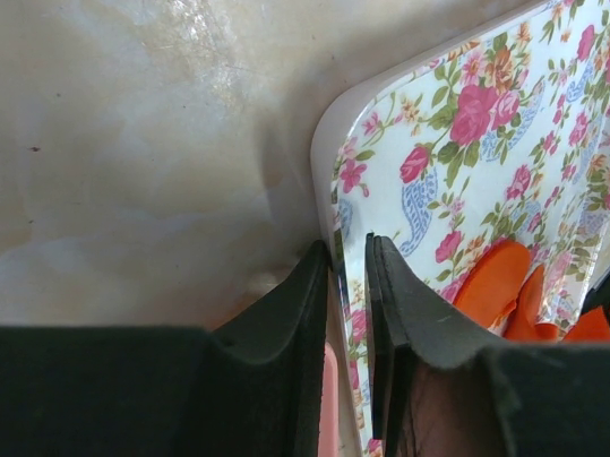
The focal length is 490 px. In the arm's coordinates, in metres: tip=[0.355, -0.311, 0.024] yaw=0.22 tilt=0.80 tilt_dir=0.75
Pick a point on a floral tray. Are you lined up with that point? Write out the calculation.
Floral tray: at (472, 146)
Where the gripper would land if it went straight down: (340, 241)
Gap right in the picture ≈ 0.067 m
Gap up in the picture ≈ 0.013 m
Picture right, in the arm's axes = (cos(yaw), sin(yaw)) = (cos(0.22), sin(0.22)) = (0.976, 0.218)
Picture up, in the arm's axes = (-sin(yaw), cos(yaw)) = (-0.218, 0.976)
Move = gap right × picture right + gap up × picture up = 0.067 × (0.976, 0.218) + 0.013 × (-0.218, 0.976) = (0.063, 0.027) m
New position = tip + move = (0.355, -0.311) + (0.063, 0.027) = (0.418, -0.284) m
Length of the move = √(0.063² + 0.027²) = 0.069 m
Lined up (within 0.02 m)? 0.069 ≥ 0.02, so no
